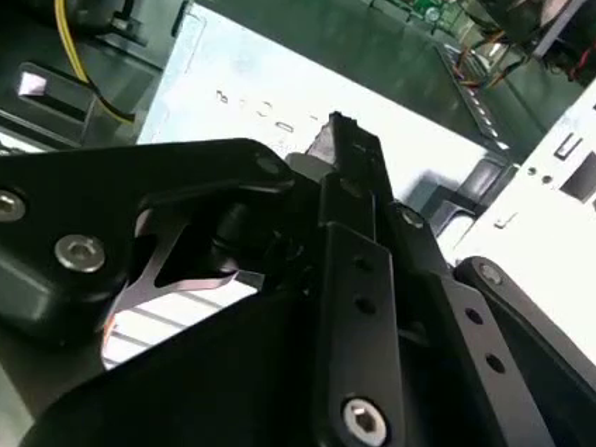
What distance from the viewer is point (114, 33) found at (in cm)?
35.5

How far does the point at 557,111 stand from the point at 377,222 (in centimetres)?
15.4

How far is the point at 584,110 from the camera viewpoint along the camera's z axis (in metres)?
0.20

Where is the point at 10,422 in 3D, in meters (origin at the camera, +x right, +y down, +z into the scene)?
(-0.036, 0.025, 0.072)

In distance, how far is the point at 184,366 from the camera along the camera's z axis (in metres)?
0.07

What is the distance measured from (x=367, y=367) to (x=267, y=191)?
0.05 m

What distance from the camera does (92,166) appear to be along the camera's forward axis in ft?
0.30

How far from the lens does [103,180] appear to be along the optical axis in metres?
0.09

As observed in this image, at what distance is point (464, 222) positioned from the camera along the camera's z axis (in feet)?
0.75

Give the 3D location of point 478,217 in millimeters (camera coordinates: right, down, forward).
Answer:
(74, -3, 228)

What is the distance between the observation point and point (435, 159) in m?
0.23

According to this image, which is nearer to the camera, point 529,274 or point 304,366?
point 304,366

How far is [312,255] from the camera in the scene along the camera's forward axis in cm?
10.2

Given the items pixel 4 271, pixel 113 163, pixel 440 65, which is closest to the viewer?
pixel 4 271

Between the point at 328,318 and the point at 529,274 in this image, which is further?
the point at 529,274

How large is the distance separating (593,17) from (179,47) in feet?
0.49

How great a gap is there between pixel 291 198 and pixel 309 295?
3.3cm

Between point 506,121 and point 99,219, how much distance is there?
0.23 metres

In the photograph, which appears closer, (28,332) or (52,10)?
(28,332)

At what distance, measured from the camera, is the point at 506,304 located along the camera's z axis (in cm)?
11.4

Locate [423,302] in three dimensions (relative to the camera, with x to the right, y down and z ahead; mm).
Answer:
(23, 14, 102)

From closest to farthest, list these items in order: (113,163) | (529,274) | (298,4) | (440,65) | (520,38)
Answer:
(113,163) → (520,38) → (298,4) → (440,65) → (529,274)

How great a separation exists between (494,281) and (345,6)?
8.87 inches
